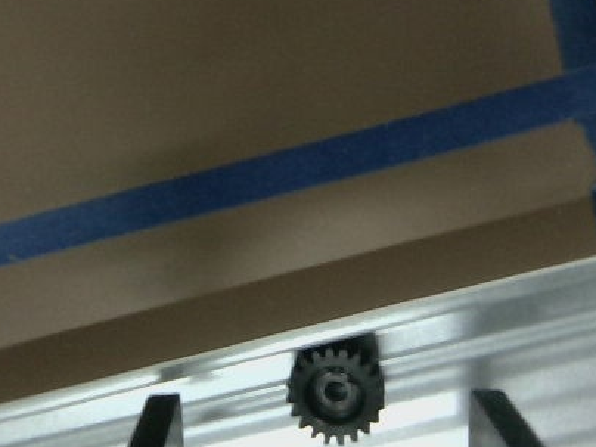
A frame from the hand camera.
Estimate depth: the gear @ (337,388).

6.0 inches

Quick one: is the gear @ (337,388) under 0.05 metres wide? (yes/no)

Yes

